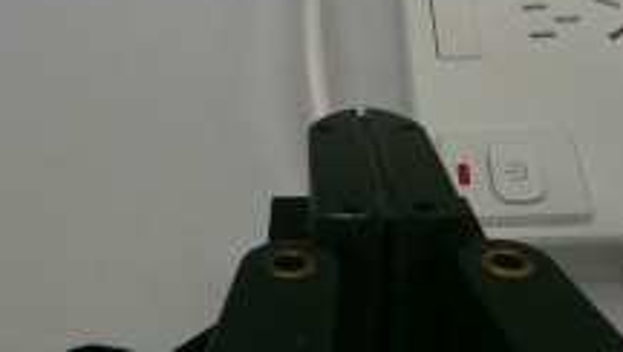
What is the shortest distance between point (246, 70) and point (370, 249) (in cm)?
16.3

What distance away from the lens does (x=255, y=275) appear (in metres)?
0.070

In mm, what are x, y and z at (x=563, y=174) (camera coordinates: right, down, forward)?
(67, -1, 167)

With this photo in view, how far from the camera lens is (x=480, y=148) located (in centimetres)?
17.3

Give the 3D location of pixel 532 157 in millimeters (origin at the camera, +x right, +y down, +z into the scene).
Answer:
(59, -5, 169)

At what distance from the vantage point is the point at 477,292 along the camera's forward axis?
0.223 ft

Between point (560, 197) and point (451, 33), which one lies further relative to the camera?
point (451, 33)

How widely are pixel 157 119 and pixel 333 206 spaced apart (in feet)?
0.514

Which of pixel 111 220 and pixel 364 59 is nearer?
pixel 111 220

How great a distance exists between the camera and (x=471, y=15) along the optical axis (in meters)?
0.202

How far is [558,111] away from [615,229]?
0.125 ft

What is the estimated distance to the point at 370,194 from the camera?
0.271 feet

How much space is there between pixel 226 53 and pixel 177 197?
64 mm

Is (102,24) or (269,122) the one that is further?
(102,24)

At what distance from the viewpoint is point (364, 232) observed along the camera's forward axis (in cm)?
7.8

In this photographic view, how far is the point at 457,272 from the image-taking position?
7.4 cm

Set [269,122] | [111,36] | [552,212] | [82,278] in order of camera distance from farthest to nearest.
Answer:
[111,36] → [269,122] → [82,278] → [552,212]

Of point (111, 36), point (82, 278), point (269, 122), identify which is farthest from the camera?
point (111, 36)

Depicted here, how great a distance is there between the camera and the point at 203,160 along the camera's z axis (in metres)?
0.212

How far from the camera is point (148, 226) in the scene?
200mm

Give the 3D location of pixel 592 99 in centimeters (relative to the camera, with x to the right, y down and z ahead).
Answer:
(8.2, -2.2, 18.1)

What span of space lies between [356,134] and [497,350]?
45 millimetres
